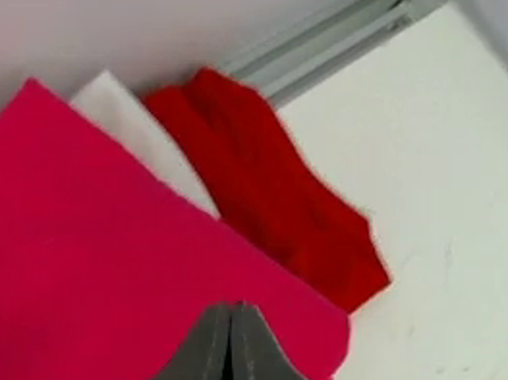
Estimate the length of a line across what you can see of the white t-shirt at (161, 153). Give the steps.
Actual size ≈ 10.3 cm
Edges: (86, 85), (213, 201)
Apparent size = √((213 − 86)² + (201 − 85)²) = 172 px
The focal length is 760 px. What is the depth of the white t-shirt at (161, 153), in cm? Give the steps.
Distance from the camera = focal length × actual size / apparent size = 760 × 10.3 / 172 = 45.5 cm
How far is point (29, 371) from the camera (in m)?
0.37
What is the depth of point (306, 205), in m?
0.55
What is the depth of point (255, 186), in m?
0.54
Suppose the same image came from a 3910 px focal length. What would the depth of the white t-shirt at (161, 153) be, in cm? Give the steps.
Distance from the camera = focal length × actual size / apparent size = 3910 × 10.3 / 172 = 234.1 cm
